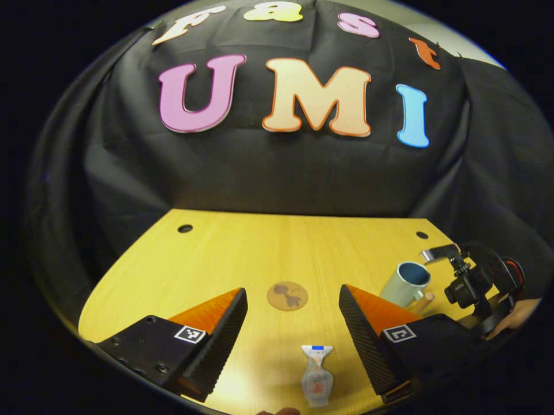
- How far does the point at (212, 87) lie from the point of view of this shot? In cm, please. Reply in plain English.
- Looks like 43.1 centimeters.
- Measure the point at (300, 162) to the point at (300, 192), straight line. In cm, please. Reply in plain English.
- Estimated: 12.3 centimeters.
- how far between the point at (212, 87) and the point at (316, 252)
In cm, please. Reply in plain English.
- Best guess: 65.2 centimeters.
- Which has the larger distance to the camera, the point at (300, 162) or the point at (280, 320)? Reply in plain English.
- The point at (300, 162) lies farther out.
